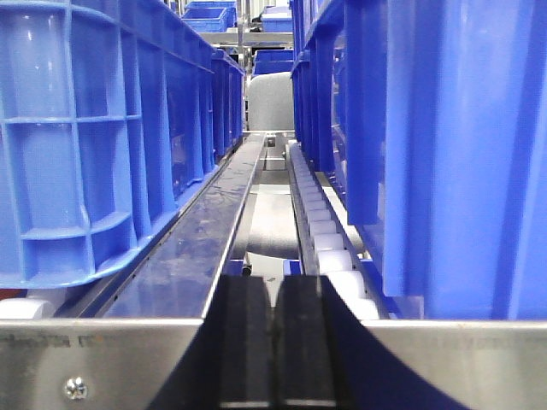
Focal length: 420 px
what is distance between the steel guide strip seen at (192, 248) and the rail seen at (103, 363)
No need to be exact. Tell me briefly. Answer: Close to 10 cm.
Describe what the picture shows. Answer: A dark gripper points down a metal track with white rollers, between rows of blue plastic bins on the left and right.
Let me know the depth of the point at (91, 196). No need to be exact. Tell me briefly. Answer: About 22 cm.
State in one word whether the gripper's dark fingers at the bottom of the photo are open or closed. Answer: Closed
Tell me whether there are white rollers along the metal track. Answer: Yes, there are.
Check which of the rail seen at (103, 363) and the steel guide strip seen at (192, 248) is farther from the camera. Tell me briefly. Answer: The steel guide strip, it's more distant.
